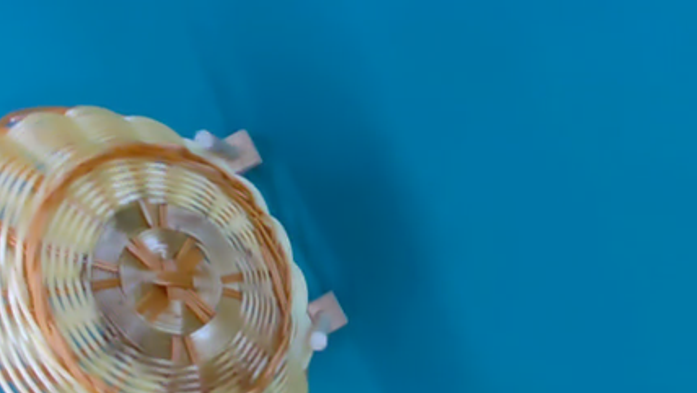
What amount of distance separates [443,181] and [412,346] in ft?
0.339

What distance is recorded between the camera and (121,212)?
0.338 m

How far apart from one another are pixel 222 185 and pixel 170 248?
4.7cm

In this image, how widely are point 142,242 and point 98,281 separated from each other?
0.096 feet

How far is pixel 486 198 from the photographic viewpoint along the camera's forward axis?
452 mm

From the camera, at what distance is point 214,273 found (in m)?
0.356

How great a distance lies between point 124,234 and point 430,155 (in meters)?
0.197

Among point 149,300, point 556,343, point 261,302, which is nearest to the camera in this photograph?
point 149,300

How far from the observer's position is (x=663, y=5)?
45.6 cm

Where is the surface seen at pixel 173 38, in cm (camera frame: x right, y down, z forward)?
(-10.6, -9.5, 45.9)

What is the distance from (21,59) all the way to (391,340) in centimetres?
28.2

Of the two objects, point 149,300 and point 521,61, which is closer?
point 149,300

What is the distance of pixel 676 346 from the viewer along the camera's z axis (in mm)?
447

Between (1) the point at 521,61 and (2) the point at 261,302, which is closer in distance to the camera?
(2) the point at 261,302

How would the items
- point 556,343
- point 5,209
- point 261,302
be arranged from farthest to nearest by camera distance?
point 556,343 > point 261,302 > point 5,209

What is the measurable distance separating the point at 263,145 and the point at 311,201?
4.5cm

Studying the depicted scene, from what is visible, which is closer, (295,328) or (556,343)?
(295,328)

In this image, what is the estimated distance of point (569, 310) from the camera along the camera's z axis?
0.448 m

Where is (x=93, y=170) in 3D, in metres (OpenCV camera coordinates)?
(-0.114, -0.011, 0.335)

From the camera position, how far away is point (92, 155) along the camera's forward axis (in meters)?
0.336

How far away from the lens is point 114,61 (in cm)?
45.9

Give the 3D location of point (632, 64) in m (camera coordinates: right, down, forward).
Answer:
(0.174, -0.081, 0.454)

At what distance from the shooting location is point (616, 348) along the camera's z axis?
1.467 feet
